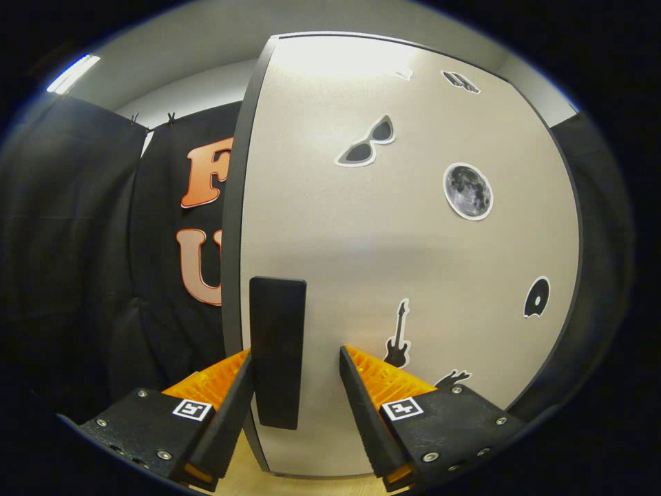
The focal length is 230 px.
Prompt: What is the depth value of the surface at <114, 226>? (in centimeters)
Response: 55.5 centimeters

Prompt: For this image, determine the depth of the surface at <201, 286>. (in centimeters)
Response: 56.9 centimeters

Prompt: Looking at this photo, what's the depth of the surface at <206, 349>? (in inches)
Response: 22.4 inches

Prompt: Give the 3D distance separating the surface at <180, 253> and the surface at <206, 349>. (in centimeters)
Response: 36.5 centimeters

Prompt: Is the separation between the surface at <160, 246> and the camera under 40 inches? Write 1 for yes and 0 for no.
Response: 1

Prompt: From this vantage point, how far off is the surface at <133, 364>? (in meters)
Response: 0.489 meters

